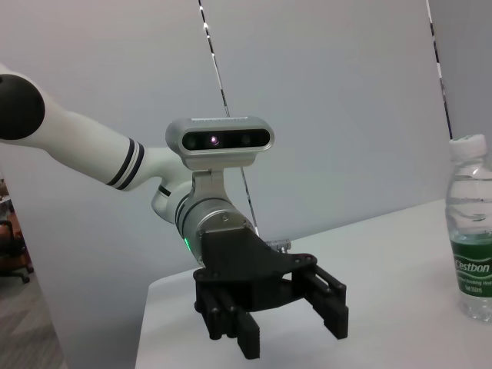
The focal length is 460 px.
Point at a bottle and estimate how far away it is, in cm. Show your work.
Location: (473, 230)
Edges: (468, 136), (468, 315)
Size in pixels = 315 - 136 = 179 px
Real size ≈ 17.8 cm
Distance from the camera = focal length * real size / size in pixels = 460 * 17.8 / 179 = 45.7 cm
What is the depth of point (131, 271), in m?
0.840
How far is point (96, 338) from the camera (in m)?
0.848
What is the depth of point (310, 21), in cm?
82.2
